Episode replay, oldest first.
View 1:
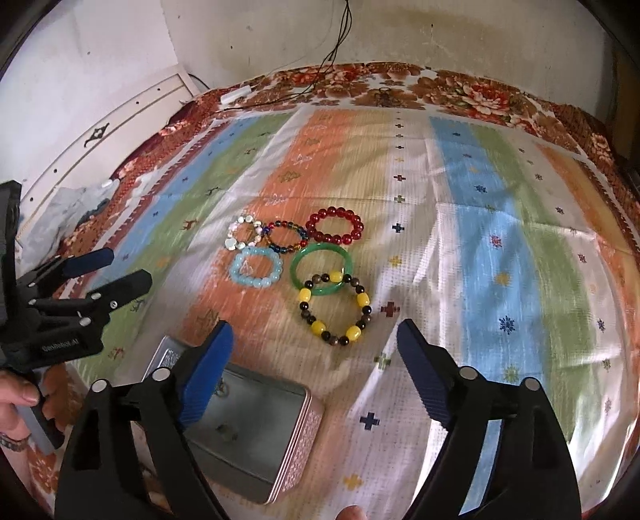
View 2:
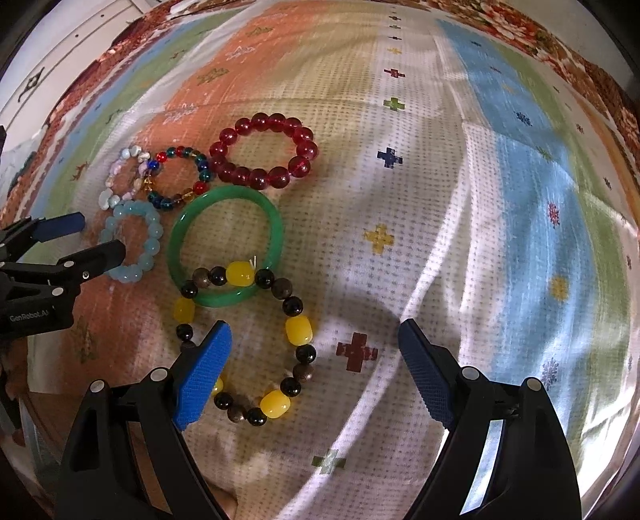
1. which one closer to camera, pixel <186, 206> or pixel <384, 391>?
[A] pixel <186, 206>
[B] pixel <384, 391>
B
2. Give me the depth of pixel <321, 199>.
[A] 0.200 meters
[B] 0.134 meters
B
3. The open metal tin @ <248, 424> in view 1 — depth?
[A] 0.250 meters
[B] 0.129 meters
B
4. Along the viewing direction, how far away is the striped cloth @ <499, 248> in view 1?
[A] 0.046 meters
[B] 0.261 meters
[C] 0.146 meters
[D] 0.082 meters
B
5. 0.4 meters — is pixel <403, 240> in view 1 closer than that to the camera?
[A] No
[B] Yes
B
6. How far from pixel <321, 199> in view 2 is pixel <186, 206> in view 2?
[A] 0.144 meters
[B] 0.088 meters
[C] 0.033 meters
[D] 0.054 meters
B
